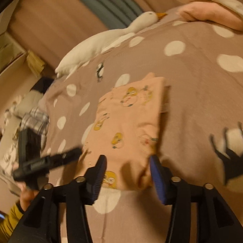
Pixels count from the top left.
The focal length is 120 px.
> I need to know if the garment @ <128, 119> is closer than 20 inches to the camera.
yes
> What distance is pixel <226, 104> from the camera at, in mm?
100 millimetres
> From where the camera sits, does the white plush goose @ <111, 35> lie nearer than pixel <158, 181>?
no
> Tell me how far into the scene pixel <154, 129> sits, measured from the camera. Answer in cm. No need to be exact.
14 centimetres
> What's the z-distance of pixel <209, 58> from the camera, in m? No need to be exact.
0.16 metres
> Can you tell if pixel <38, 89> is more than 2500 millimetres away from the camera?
no
